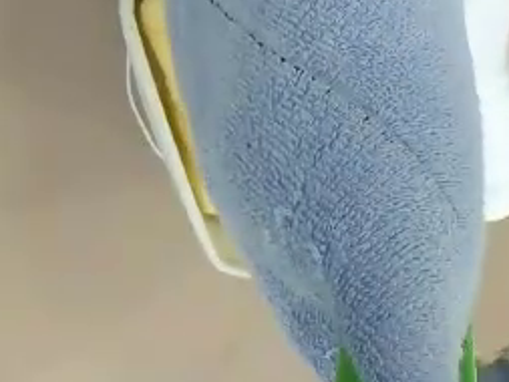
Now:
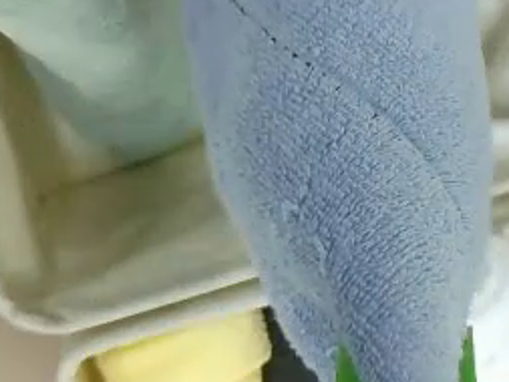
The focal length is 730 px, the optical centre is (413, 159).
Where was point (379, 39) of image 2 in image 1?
moved
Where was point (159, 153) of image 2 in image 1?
out of view
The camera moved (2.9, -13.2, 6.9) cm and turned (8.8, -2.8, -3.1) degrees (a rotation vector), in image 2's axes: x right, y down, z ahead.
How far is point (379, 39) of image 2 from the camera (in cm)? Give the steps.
Same point in image 1: it moved, so can't triangulate
Estimated depth: about 15.0 cm
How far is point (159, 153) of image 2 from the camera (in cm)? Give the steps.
Same point in image 1: out of view, so can't triangulate
Estimated depth: about 38.3 cm
